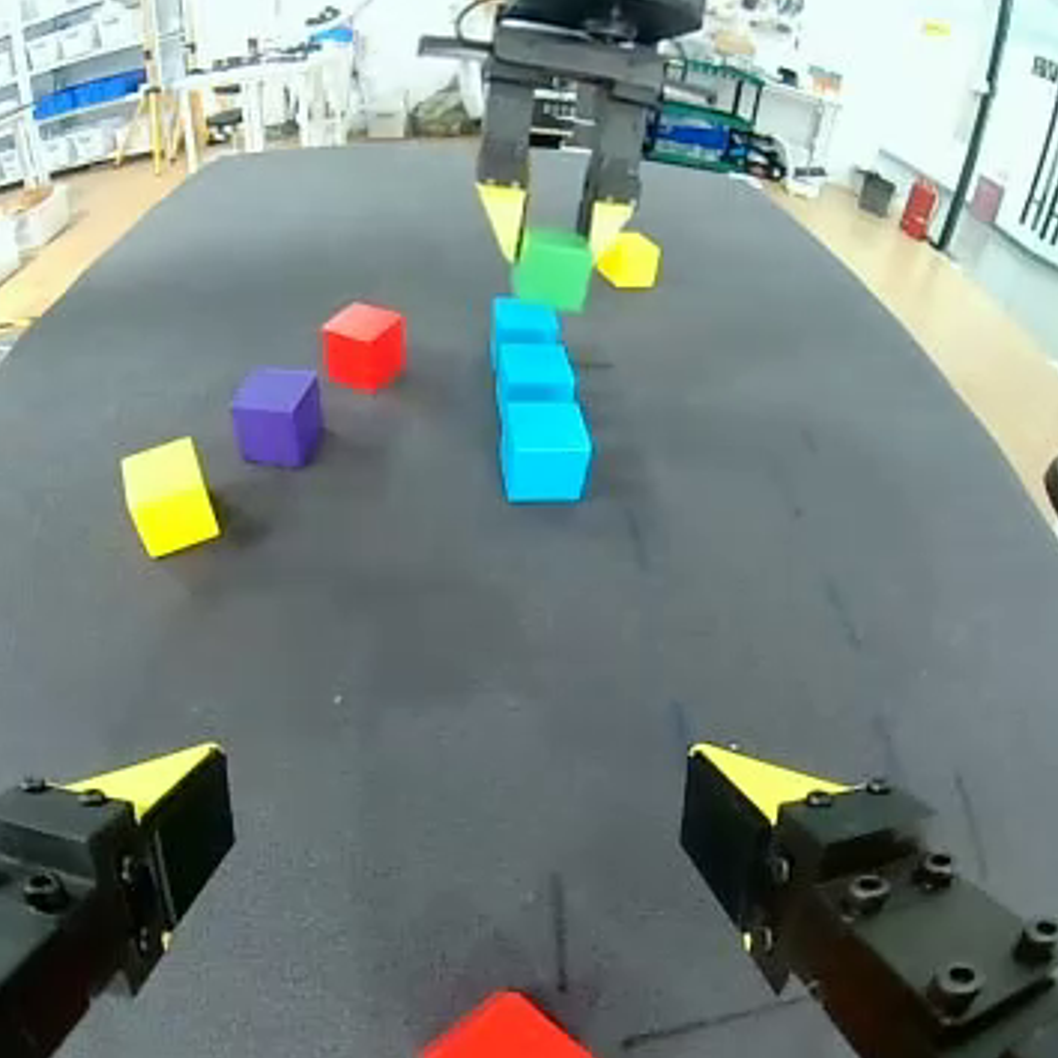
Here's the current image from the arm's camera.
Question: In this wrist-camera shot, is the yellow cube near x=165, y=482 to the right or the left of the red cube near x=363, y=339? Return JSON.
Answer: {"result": "left"}

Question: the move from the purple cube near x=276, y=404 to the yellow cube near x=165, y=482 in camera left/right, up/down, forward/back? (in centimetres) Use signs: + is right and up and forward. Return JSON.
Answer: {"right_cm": -3.3, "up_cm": -3.4, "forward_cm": -3.2}

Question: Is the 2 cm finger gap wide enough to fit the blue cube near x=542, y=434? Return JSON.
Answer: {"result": false}

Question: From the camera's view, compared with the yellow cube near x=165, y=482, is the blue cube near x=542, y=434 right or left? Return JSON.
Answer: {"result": "right"}

